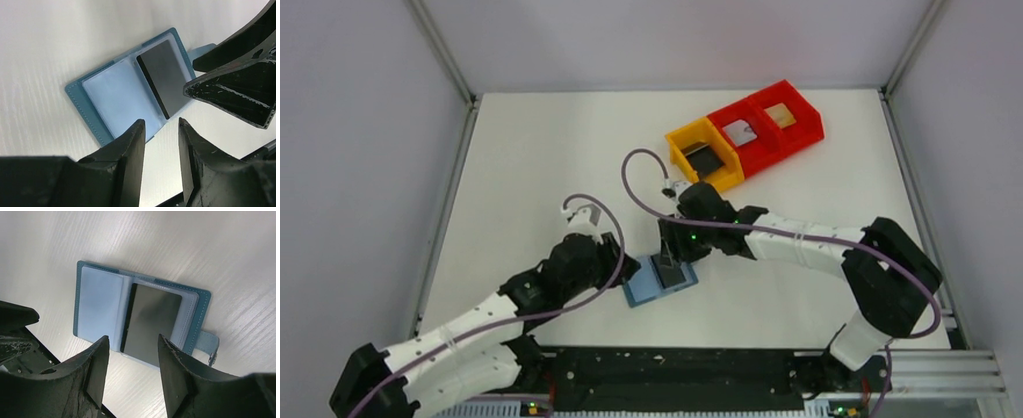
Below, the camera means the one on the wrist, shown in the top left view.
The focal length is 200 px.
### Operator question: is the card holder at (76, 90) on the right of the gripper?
no

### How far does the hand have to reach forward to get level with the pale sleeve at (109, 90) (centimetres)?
5.5 cm along the approach axis.

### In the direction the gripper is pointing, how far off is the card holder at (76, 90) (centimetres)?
The card holder at (76, 90): 4.7 cm.

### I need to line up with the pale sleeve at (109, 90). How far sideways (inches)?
2.1 in left, approximately.

